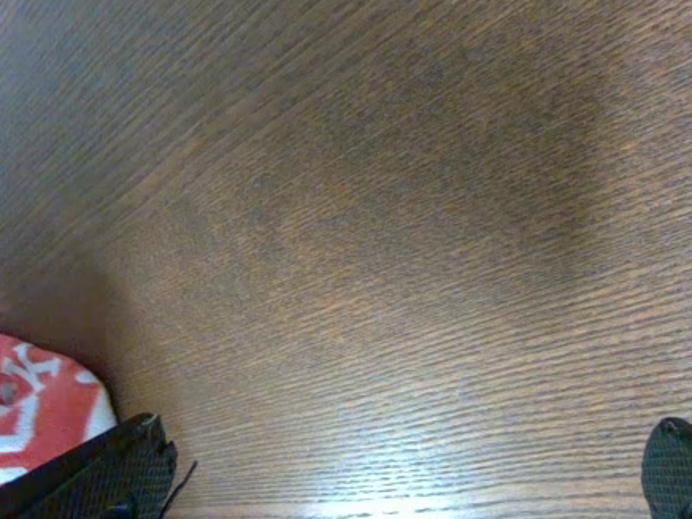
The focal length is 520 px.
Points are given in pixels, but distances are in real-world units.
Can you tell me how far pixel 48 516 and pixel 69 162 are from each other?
0.213m

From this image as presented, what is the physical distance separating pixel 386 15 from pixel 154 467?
126 millimetres

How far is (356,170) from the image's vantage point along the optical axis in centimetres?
16.5

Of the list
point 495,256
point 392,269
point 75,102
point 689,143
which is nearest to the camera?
point 689,143

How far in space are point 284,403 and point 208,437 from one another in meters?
0.057

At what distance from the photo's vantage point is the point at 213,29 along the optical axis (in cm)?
18.1

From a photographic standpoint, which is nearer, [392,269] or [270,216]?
[392,269]

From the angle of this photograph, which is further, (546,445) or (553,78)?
(546,445)

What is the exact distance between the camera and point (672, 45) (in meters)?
0.109

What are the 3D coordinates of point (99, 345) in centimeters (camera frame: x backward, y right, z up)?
(-27.7, -12.4, -4.3)

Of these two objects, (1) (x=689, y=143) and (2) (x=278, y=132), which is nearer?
(1) (x=689, y=143)

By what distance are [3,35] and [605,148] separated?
0.261 metres

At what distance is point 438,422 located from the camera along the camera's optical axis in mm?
174

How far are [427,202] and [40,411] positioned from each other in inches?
9.23

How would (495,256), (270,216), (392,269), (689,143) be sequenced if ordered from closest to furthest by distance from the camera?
1. (689,143)
2. (495,256)
3. (392,269)
4. (270,216)

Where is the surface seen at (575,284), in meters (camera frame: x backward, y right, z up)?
(-0.136, 0.063, -0.007)

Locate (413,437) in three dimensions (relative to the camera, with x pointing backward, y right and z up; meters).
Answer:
(-0.182, 0.024, -0.063)

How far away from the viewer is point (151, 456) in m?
0.094

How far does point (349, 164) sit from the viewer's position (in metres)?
0.166

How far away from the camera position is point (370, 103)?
15.6 cm

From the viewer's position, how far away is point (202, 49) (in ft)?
0.611

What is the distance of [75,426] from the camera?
27.2 centimetres

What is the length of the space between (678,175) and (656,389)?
0.192ft
